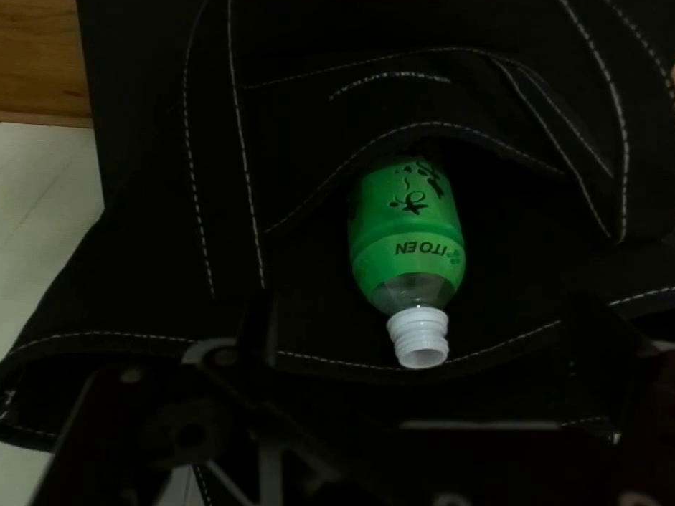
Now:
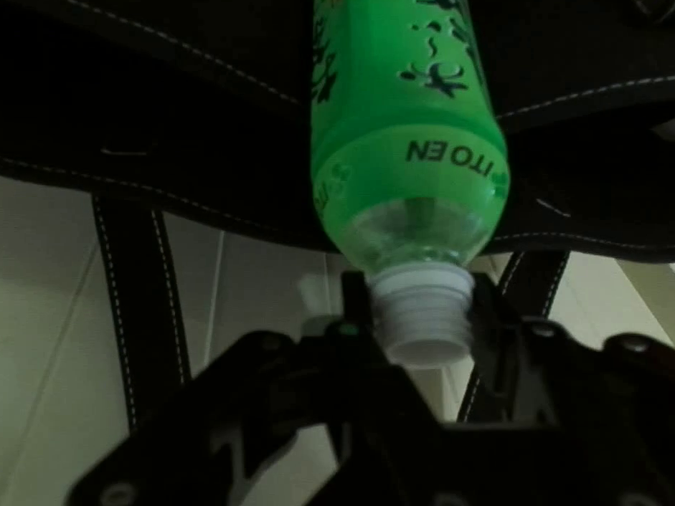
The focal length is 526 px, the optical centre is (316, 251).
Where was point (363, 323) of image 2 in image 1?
on the gripper
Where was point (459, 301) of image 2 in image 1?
moved
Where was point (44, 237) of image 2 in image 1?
hidden
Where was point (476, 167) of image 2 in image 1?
moved
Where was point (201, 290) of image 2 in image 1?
hidden
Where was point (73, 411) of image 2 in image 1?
out of view
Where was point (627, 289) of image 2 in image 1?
out of view
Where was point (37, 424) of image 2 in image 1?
out of view
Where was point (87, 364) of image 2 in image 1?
out of view
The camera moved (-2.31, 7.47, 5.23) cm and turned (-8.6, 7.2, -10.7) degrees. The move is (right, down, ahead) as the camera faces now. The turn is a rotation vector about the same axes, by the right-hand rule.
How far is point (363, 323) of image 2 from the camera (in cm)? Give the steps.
Match in image 1: it moves with the camera, so can't triangulate
Depth by eye ≈ 13.2 cm
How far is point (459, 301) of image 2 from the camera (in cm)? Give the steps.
Match in image 1: it moved, so can't triangulate
Depth by eye ≈ 14.8 cm
